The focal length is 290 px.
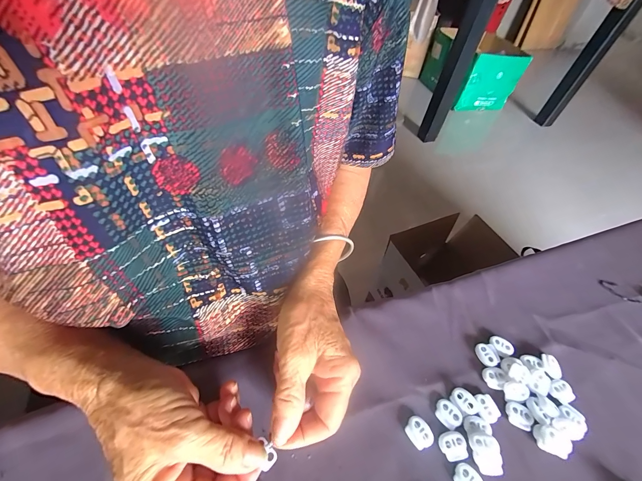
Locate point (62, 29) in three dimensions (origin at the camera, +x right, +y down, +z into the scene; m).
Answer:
(-0.098, -0.080, 0.109)

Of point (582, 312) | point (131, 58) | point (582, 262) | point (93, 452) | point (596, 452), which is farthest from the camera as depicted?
point (582, 262)

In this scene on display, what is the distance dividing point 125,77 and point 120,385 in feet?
0.567

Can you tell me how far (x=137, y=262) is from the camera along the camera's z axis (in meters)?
0.189

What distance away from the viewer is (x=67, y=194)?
0.141 metres

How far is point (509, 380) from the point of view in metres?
0.269

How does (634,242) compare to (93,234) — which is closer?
(93,234)

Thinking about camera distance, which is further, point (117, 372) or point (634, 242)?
point (634, 242)

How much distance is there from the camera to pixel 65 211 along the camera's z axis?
146 mm

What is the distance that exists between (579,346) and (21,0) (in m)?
0.468

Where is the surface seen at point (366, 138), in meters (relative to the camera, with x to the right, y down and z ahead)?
(0.043, -0.098, 0.274)

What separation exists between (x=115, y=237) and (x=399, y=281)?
589 mm

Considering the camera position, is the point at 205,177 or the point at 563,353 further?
the point at 563,353

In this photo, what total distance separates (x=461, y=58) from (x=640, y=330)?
121.9 cm

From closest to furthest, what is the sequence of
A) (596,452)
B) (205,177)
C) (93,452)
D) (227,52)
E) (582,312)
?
(227,52) < (205,177) < (93,452) < (596,452) < (582,312)

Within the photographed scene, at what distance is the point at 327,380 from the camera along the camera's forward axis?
211 mm

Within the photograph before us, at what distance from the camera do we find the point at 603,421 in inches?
10.04

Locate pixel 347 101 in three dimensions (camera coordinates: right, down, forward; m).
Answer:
(0.020, -0.103, 0.213)

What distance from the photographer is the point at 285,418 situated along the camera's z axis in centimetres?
19.5

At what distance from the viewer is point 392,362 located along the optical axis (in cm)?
27.7

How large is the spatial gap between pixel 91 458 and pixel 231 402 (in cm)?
11.7

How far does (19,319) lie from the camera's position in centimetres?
20.3

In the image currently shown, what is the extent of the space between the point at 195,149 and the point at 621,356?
443 millimetres
